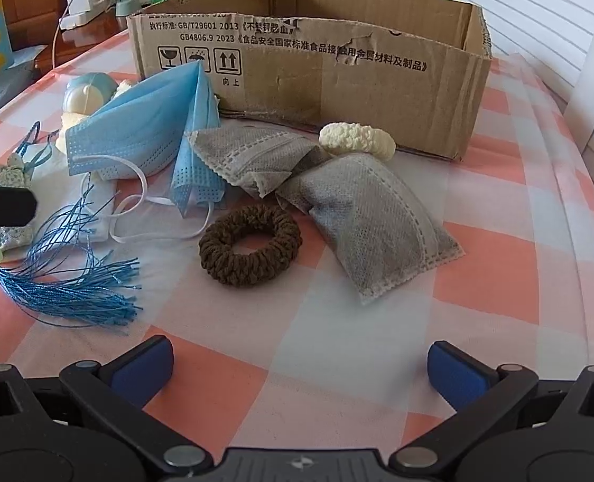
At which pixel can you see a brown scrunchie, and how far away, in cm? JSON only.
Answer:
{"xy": [251, 243], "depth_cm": 19.0}

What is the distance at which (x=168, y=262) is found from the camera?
18.3 centimetres

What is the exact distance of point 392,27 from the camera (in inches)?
15.90

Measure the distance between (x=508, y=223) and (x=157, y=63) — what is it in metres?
0.27

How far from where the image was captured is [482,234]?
199mm

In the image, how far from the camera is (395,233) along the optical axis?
0.17 metres

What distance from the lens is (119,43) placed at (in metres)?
0.41

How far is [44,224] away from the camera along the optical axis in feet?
0.62

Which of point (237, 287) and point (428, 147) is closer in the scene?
point (237, 287)

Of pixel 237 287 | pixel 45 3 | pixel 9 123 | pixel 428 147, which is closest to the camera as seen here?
pixel 237 287

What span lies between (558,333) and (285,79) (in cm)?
21.7

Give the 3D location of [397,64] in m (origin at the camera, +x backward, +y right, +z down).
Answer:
(-0.207, 0.058, -0.103)

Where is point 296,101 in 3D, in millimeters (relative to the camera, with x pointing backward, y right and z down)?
(-251, -1, -93)

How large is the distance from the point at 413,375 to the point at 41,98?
404 millimetres

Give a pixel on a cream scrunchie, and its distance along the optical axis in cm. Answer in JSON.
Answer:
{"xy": [358, 140], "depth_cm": 20.7}

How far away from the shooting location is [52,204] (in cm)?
20.0

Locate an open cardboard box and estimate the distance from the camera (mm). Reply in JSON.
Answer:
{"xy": [315, 64], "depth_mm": 226}

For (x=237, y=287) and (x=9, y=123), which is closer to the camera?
(x=237, y=287)

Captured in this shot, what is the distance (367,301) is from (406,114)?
0.418 ft

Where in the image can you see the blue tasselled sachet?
(6, 184)

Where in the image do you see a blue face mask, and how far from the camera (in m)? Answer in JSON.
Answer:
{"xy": [151, 121], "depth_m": 0.200}

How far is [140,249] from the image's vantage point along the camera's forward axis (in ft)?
0.62
